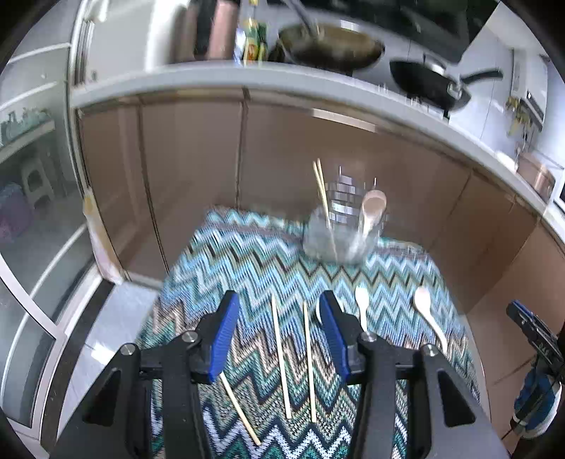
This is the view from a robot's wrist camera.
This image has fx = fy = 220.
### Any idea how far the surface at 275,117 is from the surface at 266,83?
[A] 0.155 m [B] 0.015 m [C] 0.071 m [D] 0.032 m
C

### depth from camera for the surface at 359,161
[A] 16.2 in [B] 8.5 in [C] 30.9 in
A

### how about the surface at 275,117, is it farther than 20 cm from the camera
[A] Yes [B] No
A

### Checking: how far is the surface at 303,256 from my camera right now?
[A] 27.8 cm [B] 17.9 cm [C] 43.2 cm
C

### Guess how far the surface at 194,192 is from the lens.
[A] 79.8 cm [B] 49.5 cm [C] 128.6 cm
B

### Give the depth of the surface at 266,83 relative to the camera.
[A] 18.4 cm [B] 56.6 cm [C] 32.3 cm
C

